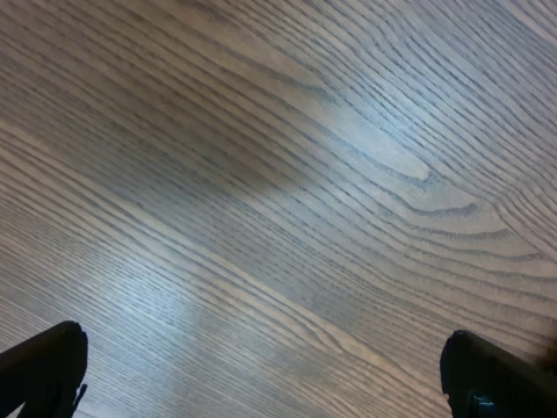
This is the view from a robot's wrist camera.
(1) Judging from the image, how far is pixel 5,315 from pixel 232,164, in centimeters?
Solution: approximately 19.6 centimeters
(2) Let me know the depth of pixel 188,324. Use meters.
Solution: approximately 0.264 meters
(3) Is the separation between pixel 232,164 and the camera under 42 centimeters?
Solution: yep
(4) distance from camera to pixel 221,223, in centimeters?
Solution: approximately 23.8 centimeters
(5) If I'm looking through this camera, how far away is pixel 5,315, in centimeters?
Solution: approximately 25.7 centimeters
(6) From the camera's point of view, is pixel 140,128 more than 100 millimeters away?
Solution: yep
